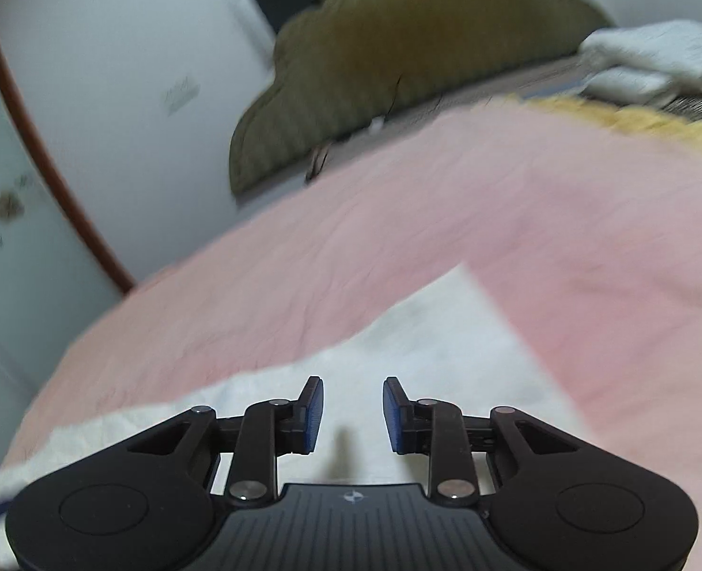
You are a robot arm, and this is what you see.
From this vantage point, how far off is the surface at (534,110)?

From the lens, the surface at (534,110) is about 20.1 in away.

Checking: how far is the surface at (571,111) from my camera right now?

Looking through the camera, the surface at (571,111) is about 17.6 in away.

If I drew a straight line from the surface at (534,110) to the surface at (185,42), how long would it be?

The surface at (534,110) and the surface at (185,42) sit about 53.0 in from each other.

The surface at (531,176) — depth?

The depth at the surface at (531,176) is 13.0 in.

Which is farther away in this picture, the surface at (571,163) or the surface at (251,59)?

Between the surface at (571,163) and the surface at (251,59), the more distant from the lens is the surface at (251,59).

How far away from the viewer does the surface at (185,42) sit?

The surface at (185,42) sits 42.7 in from the camera.

